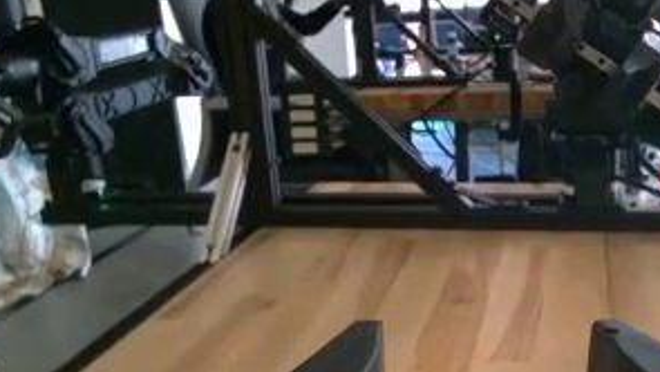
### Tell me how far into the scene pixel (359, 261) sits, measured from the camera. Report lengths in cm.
Along the camera's viewing axis, pixel (359, 261) is 70.9 centimeters out.

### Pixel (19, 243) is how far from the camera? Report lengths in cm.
Along the camera's viewing axis, pixel (19, 243) is 347.3 centimeters out.

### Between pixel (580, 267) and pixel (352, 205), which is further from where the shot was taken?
In terms of distance to the camera, between pixel (352, 205) and pixel (580, 267) the larger belongs to pixel (352, 205).

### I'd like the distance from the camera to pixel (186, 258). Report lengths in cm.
The z-distance from the camera to pixel (186, 258) is 76.4 centimeters.

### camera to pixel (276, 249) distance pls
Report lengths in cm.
From where the picture was taken, pixel (276, 249) is about 76.3 centimeters away.

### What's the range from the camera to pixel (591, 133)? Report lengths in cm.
The estimated depth of pixel (591, 133) from the camera is 70.8 centimeters.

